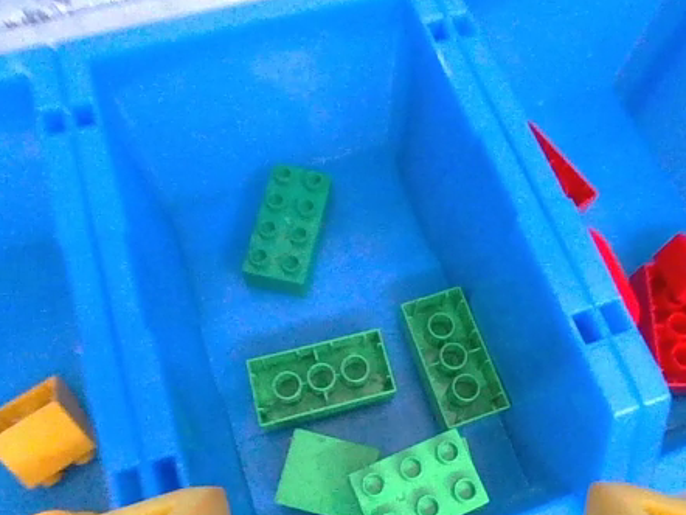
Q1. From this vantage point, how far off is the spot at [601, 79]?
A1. It's roughly 365 mm from the lens.

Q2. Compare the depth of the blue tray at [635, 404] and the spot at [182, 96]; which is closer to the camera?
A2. The blue tray at [635, 404] sits closer.

